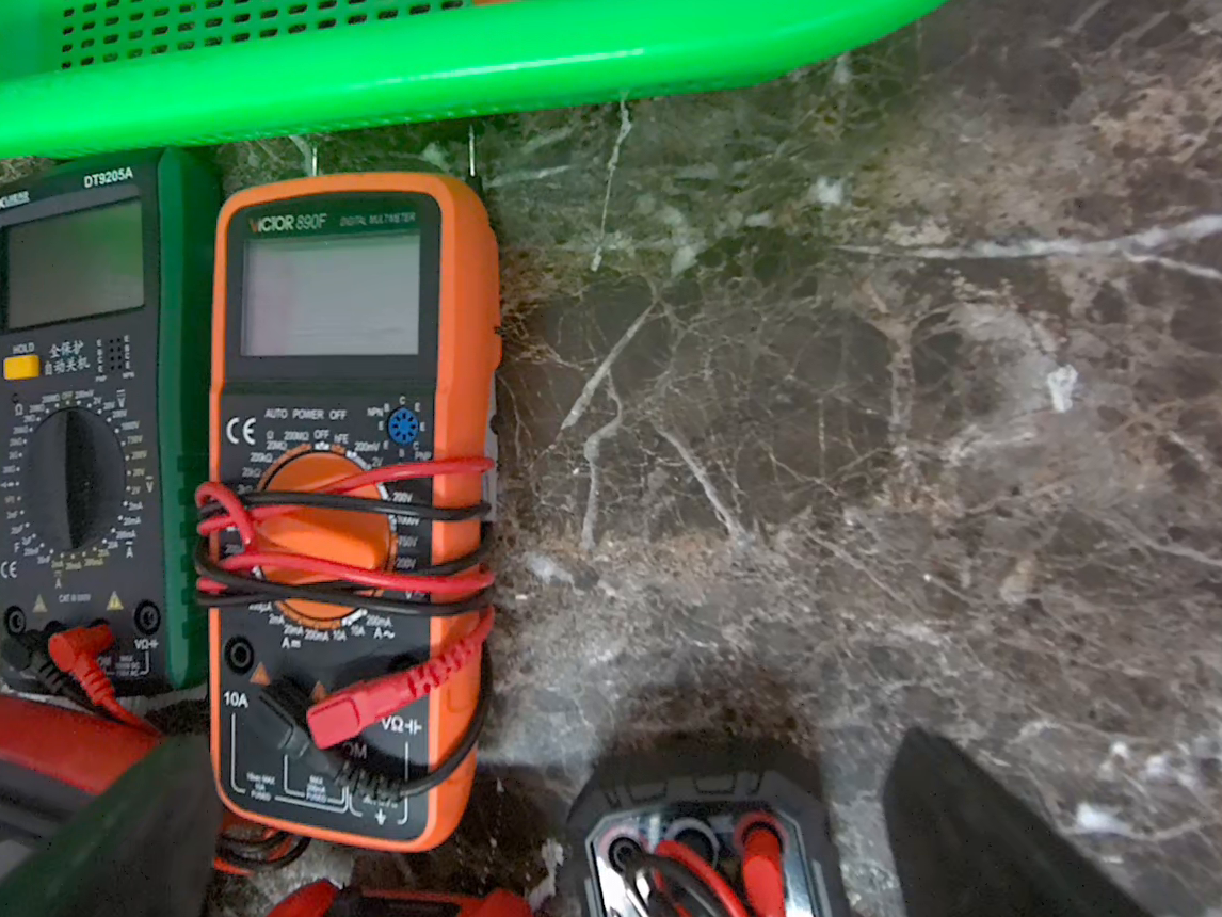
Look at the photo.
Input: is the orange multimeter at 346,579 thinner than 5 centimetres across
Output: nope
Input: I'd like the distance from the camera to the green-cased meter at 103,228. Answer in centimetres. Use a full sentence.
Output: Measured from the camera, the green-cased meter at 103,228 is 24.6 centimetres away.
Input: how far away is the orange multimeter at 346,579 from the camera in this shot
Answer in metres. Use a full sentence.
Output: The orange multimeter at 346,579 sits 0.177 metres from the camera.
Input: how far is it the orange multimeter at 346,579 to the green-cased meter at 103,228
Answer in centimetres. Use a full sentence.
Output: The distance from the orange multimeter at 346,579 to the green-cased meter at 103,228 is 15.4 centimetres.
